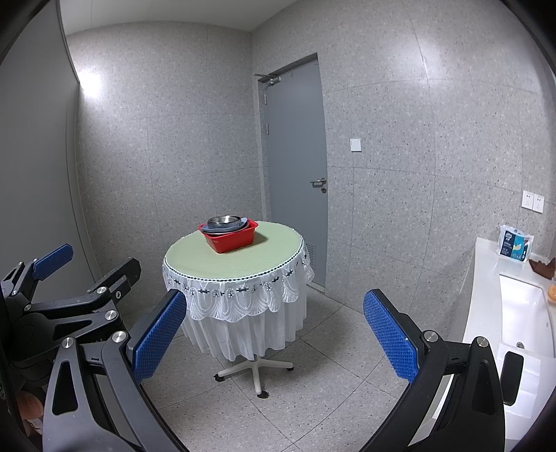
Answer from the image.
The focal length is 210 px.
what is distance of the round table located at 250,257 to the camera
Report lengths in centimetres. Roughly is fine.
76 centimeters from the camera.
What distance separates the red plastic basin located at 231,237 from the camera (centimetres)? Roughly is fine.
That's 80 centimeters.
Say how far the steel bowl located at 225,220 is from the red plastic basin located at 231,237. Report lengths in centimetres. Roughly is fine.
They're about 10 centimeters apart.
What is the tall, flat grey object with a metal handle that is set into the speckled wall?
It is a closed door.
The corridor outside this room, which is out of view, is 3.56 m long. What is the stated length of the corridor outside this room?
3.56 m
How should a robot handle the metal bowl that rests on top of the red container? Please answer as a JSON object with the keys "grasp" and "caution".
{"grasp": "Pinch the rim gently from above and lift straight up.", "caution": "Avoid dragging the items stacked beneath it."}
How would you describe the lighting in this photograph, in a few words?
Bright, fairly even indoor lighting.
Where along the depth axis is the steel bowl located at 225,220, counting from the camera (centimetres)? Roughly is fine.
I'd estimate 87 centimeters.
